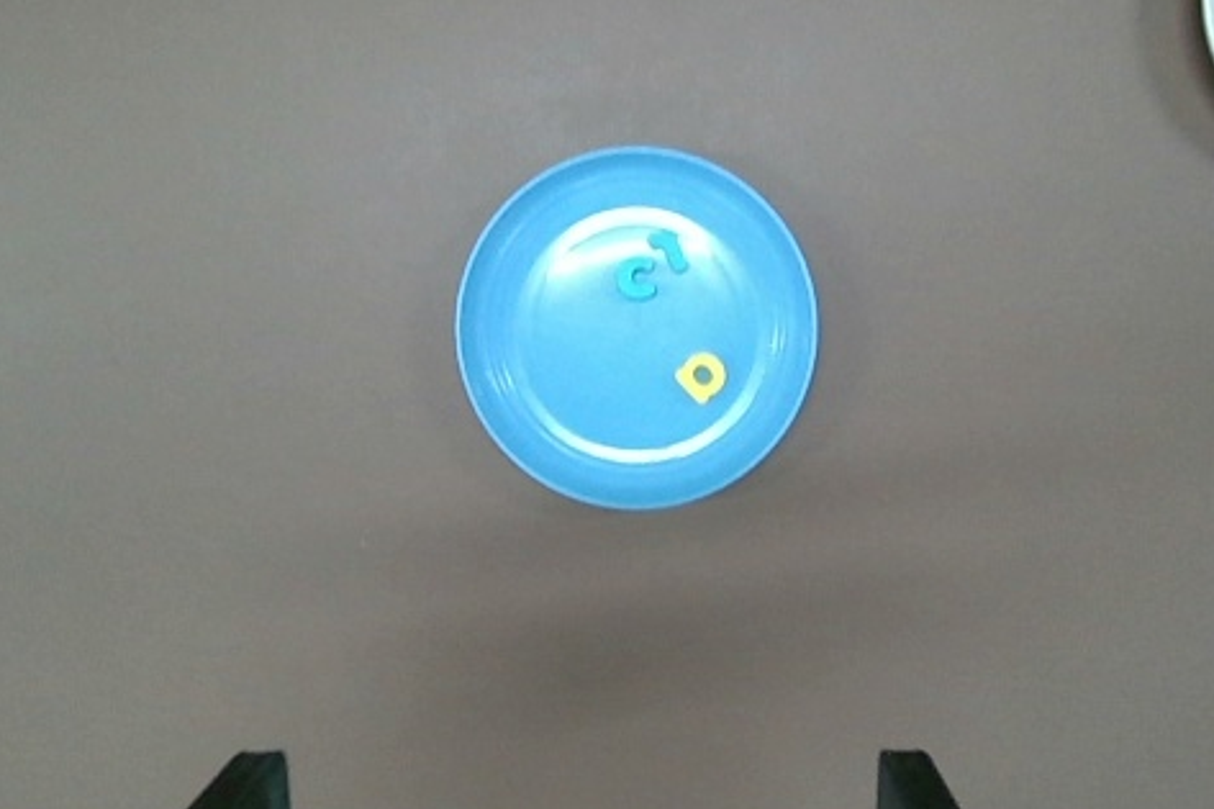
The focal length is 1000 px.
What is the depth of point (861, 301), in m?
0.566
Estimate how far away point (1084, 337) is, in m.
0.569
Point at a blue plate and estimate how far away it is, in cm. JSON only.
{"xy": [637, 309], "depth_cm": 56.0}
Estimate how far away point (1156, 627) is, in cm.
58.7
